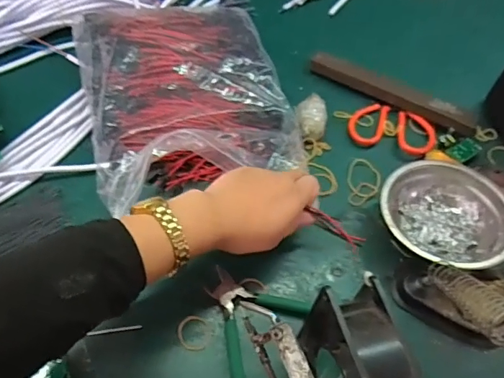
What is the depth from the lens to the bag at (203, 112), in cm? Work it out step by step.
Edges: (94, 159), (295, 110)
Physical span across the view ≈ 23.2 cm
Apparent span = √((295 − 94)² + (159 − 110)²) = 207 px
Focal length ≈ 470 px
Distance from the camera = focal length × physical span ÷ apparent span = 470 × 23.2 ÷ 207 = 52.7 cm
